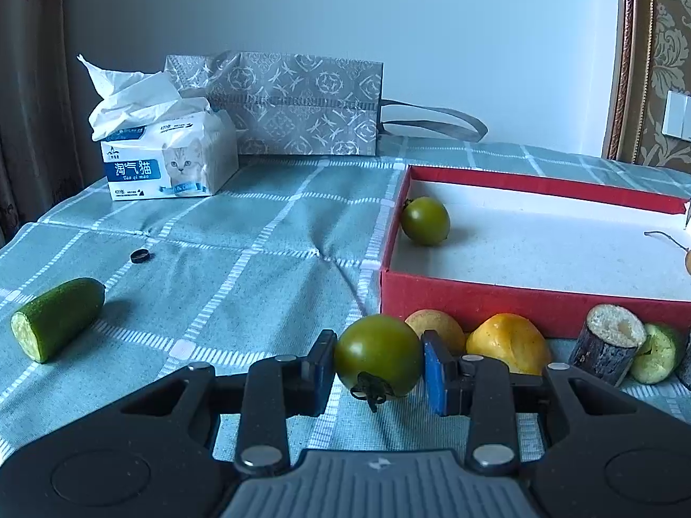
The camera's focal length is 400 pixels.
Which side of the green tomato @ x=377, y=354, left or right as the camera sees it, would you poke so that it slides farther from the tissue pack @ x=168, y=157? left
Copying the photo's arrangement of the green tomato @ x=377, y=354 and the tissue pack @ x=168, y=157 onto a shelf, which side would the tissue pack @ x=168, y=157 occupy, left or right? left
Cutting a taut straight cable from the camera to each object, which object, the tissue pack @ x=168, y=157 or the green tomato @ x=377, y=354, gets the shorter cable? the green tomato
